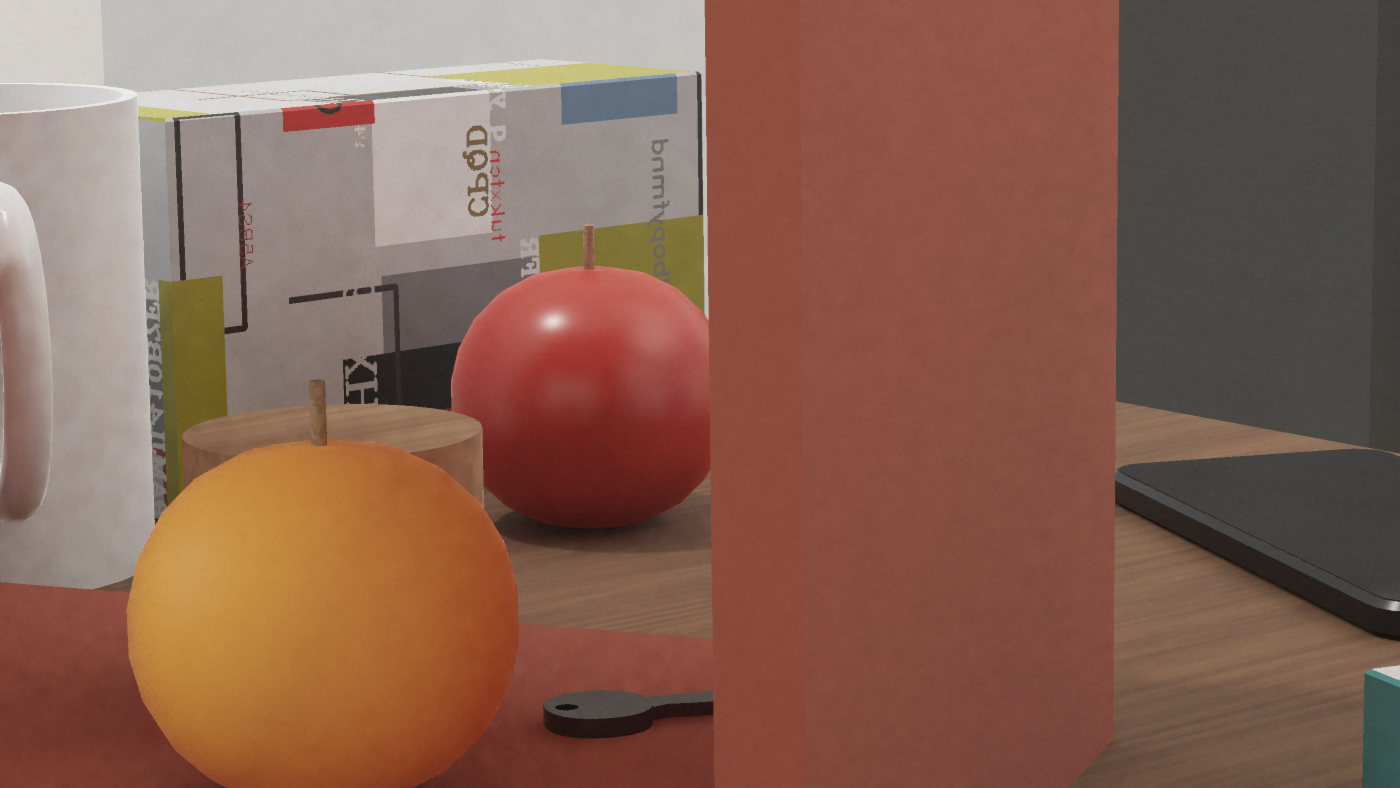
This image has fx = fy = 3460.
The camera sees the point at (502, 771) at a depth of 56.3 centimeters.
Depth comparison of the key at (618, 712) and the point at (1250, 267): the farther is the point at (1250, 267).
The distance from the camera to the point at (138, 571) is 53.6 centimeters.
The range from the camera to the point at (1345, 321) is 244.5 centimeters.
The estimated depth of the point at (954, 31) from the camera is 50.8 centimeters.
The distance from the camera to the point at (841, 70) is 46.0 centimeters.
